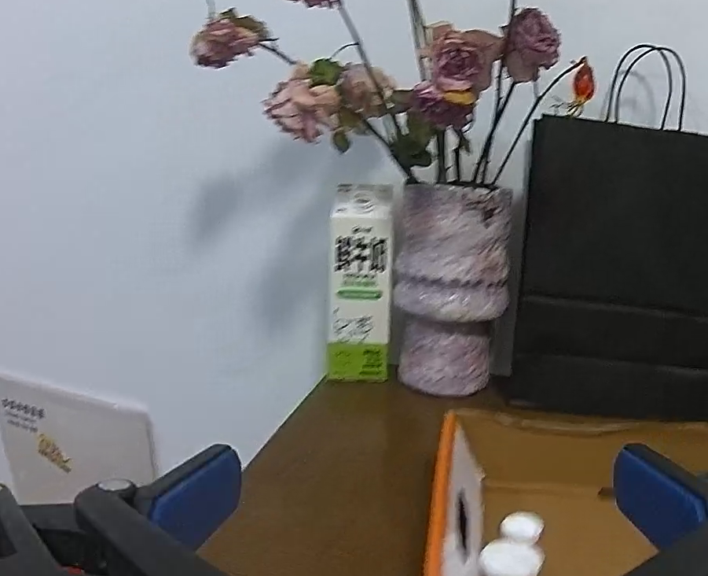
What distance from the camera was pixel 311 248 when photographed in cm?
80.4

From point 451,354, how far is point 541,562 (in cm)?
33.3

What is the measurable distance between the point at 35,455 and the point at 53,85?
2.354ft

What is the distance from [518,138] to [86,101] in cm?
68.0

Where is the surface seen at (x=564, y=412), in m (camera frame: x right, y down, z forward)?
(0.238, 0.143, 0.630)

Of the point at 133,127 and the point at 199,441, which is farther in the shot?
the point at 199,441

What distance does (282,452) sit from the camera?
0.537m

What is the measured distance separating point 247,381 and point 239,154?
13.14 inches

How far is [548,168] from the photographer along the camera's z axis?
1.959ft

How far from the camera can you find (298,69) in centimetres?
53.8

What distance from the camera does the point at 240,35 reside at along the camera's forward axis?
0.571 meters

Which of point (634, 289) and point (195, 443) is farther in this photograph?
point (195, 443)

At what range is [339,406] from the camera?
0.640 m

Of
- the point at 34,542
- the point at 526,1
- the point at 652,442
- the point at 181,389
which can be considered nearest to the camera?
the point at 34,542

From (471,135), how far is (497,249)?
0.462ft

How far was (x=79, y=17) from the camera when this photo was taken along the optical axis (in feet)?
2.763

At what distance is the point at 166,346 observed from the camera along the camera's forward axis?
35.68 inches

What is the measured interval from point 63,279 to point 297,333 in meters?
0.454

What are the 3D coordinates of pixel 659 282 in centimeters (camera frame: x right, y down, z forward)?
(33.1, -0.7, 57.8)

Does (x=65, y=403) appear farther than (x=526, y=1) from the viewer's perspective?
Yes

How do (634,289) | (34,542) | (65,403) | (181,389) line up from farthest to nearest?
(65,403) > (181,389) > (634,289) > (34,542)

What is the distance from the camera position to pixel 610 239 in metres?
0.590

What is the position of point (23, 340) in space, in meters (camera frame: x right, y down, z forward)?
(-0.643, 0.095, 1.006)
